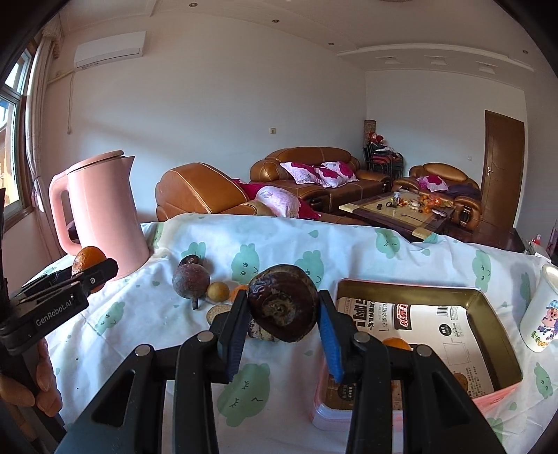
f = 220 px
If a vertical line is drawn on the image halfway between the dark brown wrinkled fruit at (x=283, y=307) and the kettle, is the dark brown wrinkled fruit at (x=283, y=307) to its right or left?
right

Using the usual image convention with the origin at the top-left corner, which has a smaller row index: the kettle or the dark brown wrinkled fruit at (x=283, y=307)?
the kettle

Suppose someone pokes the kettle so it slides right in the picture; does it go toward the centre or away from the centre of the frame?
toward the centre

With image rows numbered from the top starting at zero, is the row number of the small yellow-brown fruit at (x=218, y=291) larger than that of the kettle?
yes

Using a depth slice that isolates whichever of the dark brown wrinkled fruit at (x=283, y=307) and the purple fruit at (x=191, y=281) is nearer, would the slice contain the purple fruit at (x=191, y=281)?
no

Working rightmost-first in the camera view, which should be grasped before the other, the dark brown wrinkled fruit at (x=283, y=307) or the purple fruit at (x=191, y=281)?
the dark brown wrinkled fruit

